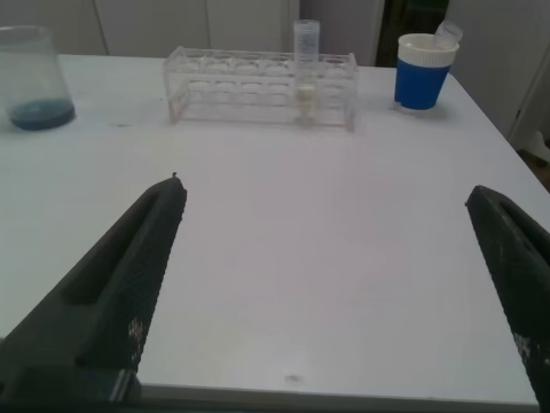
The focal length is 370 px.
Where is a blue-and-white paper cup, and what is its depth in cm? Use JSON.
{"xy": [424, 61], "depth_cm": 47.1}
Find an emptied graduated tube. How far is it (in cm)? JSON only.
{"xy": [306, 28], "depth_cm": 42.4}
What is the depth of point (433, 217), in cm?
35.4
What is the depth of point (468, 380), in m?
0.233
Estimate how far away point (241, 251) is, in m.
0.313
